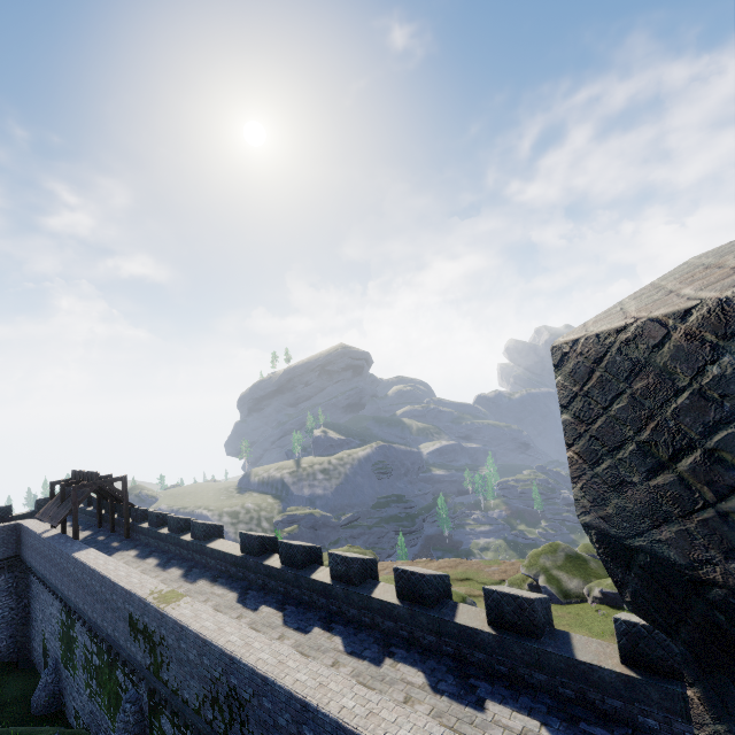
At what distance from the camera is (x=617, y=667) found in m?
7.93

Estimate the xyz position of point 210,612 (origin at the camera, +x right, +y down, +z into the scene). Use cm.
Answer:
(-523, 818, 1227)

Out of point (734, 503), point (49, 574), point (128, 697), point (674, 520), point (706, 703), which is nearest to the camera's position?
point (734, 503)

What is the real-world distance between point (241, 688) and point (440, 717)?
515cm

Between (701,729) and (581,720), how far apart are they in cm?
859

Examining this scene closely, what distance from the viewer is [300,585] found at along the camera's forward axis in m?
14.2

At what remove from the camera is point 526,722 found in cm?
803

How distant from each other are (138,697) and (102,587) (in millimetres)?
4737

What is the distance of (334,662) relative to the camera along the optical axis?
35.1 ft

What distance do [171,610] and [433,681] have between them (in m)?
9.09

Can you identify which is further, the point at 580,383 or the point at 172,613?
the point at 172,613

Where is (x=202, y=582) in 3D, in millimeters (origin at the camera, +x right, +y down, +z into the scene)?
(-7630, 9970, 17016)

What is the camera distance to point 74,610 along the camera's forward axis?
20.5m

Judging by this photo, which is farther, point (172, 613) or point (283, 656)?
point (172, 613)

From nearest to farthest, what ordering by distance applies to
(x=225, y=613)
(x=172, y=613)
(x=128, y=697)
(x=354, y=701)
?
(x=354, y=701), (x=172, y=613), (x=225, y=613), (x=128, y=697)

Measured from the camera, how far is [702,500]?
5.11 feet

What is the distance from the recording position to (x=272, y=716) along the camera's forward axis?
884cm

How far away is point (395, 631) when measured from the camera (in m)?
11.4

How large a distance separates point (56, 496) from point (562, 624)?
44.9 meters

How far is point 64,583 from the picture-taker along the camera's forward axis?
2102 centimetres

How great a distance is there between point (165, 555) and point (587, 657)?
70.5 ft

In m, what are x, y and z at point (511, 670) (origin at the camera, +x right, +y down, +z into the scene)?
(3.61, 7.58, 9.21)

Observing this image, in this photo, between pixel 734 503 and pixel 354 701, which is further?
pixel 354 701
